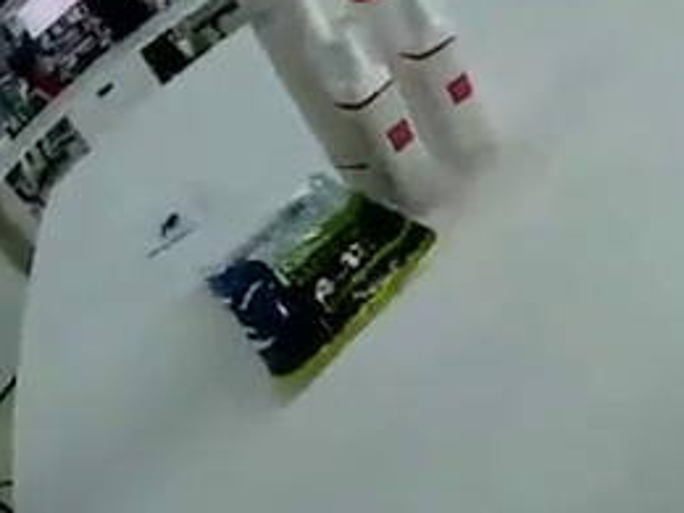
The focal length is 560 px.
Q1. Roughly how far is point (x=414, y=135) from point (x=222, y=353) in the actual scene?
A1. 17.3 cm

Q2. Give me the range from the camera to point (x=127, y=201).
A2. 65.3 cm

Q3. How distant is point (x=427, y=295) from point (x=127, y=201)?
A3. 49.6 cm

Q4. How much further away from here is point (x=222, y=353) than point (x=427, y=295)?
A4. 6.0 cm

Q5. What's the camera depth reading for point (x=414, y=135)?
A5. 30.6 cm

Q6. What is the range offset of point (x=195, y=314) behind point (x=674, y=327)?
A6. 19.2 cm

